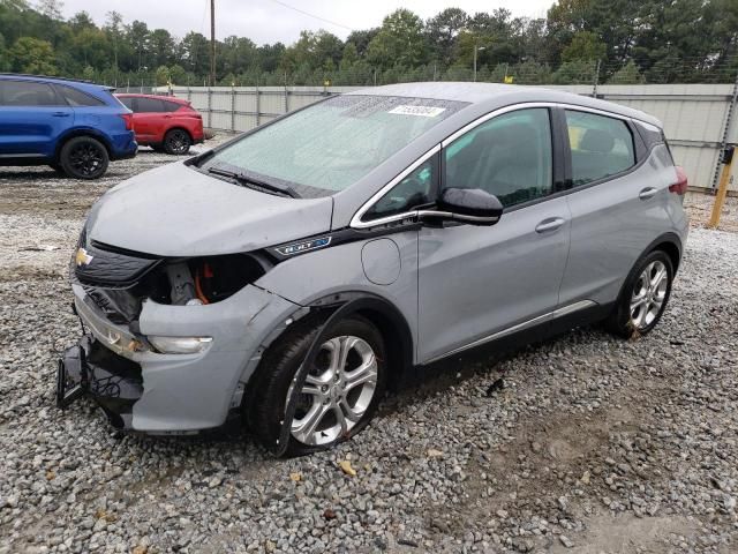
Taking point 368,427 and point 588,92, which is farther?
point 588,92

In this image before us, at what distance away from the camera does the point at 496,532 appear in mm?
2428

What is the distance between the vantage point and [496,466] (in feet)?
9.32

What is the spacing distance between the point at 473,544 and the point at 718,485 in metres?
1.28

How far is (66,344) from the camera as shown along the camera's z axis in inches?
146

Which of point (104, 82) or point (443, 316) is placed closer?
point (443, 316)

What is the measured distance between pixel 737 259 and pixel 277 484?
645 centimetres

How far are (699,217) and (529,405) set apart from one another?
26.8 feet

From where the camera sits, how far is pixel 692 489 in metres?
2.76

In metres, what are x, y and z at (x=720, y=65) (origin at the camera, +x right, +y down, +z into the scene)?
(9.19, -5.54, 15.91)

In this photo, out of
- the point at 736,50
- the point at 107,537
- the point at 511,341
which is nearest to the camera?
the point at 107,537

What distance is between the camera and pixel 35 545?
7.24ft

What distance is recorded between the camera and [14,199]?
8570 millimetres

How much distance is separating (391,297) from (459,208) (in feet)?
1.65

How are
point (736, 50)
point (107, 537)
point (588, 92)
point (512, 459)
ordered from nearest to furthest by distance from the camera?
point (107, 537), point (512, 459), point (588, 92), point (736, 50)

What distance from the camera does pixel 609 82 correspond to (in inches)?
617

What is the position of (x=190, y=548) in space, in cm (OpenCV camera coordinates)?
(-66, 100, 224)

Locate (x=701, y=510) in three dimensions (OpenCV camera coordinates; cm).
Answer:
(144, 101, 263)

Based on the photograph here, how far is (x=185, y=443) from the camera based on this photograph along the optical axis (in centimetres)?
279

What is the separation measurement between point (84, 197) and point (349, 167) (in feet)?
23.6

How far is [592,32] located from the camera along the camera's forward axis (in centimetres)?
5822

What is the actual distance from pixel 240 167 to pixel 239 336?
117 cm

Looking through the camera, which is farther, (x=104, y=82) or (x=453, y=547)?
(x=104, y=82)
